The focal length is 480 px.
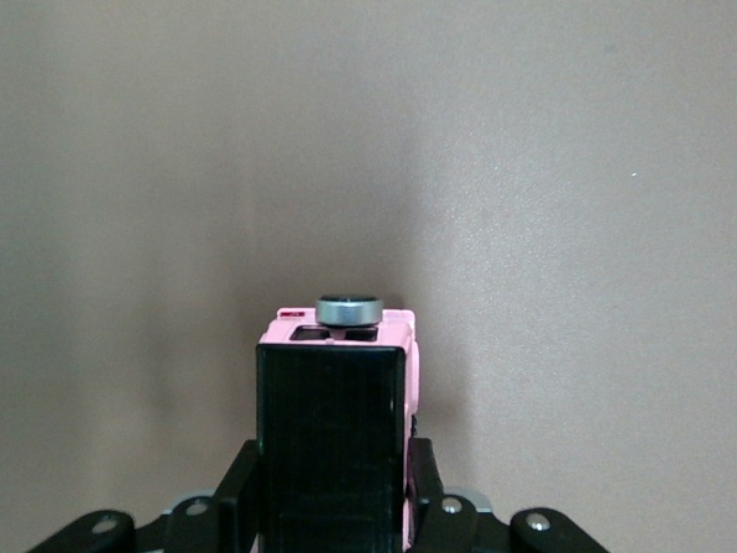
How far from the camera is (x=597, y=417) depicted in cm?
17.8

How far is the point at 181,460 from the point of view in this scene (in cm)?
18.7

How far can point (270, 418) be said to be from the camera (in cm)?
12.7

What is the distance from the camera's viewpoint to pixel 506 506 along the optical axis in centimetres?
18.2

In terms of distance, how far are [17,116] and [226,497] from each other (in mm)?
167

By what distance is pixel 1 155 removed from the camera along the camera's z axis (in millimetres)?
185

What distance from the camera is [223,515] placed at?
0.376ft

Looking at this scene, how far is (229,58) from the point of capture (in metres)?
0.18

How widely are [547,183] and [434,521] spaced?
12.3 cm

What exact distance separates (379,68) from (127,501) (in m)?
0.20

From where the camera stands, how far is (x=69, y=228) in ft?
0.61

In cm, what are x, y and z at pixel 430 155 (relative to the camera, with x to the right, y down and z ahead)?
(2.3, -4.5, 17.7)

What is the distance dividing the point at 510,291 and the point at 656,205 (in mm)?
61

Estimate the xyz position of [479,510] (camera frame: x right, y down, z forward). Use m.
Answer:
(0.030, 0.062, 0.127)
